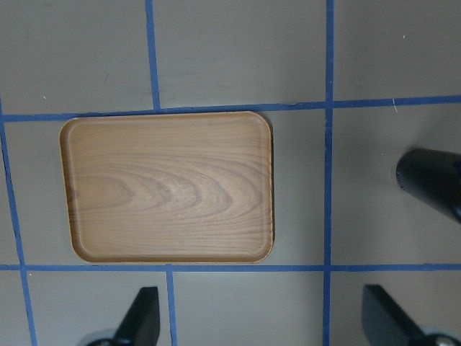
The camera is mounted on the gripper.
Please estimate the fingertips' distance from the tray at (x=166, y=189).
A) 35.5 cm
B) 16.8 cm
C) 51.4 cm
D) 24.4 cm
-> A
